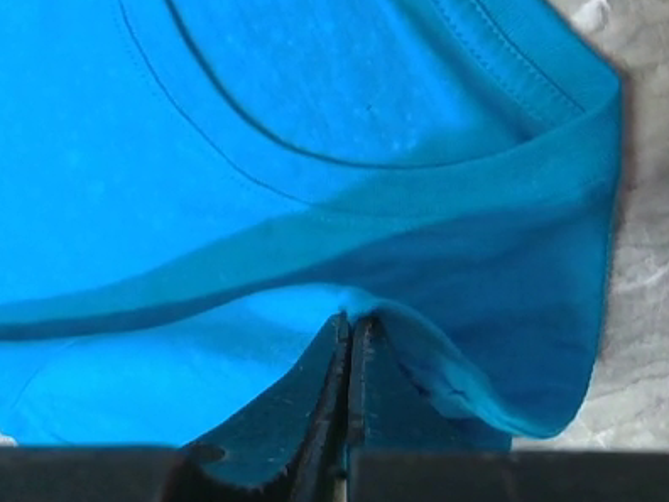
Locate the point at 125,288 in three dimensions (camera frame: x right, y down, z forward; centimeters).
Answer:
(-8.1, 1.4, 26.4)

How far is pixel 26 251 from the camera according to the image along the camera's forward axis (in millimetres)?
279

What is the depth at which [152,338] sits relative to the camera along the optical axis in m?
0.262

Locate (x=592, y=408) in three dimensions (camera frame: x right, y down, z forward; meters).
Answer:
(0.080, 0.049, 0.200)

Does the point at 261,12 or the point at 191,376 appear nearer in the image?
the point at 261,12

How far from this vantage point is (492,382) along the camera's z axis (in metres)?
0.199

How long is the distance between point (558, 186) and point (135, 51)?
5.63 inches

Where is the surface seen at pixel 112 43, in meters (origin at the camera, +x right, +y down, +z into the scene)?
(-0.074, -0.069, 0.226)

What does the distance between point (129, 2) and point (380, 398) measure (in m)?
0.175

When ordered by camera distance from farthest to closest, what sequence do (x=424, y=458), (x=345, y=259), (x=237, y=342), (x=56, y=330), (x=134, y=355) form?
(x=56, y=330)
(x=134, y=355)
(x=237, y=342)
(x=345, y=259)
(x=424, y=458)

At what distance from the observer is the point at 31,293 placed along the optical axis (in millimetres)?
288

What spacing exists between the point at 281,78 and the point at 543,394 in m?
0.124

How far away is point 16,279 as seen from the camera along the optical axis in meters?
0.288

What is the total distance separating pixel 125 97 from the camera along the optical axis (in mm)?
231

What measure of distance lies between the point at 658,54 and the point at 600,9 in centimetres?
1.8

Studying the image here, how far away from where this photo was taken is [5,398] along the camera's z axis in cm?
31.1

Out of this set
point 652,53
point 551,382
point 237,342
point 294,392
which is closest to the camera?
point 294,392

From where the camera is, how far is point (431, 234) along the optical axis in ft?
0.658

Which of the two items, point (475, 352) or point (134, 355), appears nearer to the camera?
point (475, 352)

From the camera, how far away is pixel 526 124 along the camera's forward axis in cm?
17.7

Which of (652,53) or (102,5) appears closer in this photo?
(652,53)

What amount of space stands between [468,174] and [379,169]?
1.11 inches

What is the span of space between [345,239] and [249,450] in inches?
5.57
